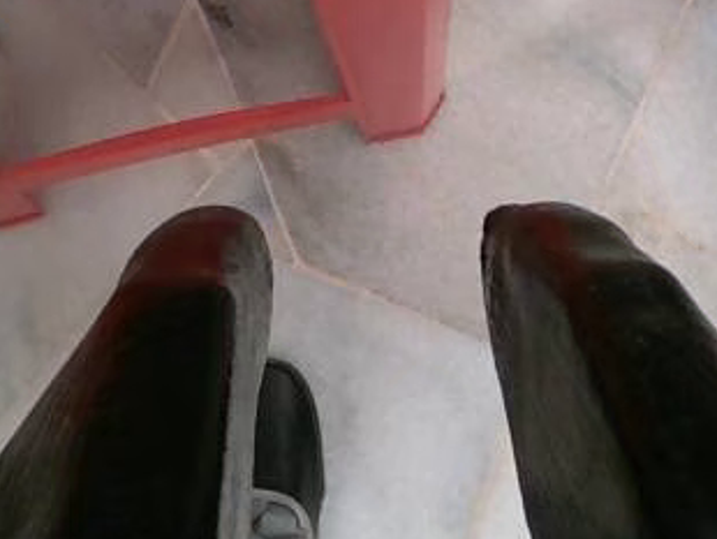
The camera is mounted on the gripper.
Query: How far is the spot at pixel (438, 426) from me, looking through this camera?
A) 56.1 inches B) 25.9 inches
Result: B) 25.9 inches
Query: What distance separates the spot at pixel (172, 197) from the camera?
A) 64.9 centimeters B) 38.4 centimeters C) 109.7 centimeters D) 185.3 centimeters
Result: A) 64.9 centimeters
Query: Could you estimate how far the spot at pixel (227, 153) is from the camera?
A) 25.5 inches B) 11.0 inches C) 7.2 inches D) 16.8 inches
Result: A) 25.5 inches
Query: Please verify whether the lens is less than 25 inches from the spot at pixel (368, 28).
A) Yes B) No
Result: A) Yes
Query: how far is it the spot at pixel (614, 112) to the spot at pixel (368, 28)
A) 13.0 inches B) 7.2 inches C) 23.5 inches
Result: A) 13.0 inches
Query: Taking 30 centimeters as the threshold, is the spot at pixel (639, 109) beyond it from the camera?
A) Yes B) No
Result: A) Yes
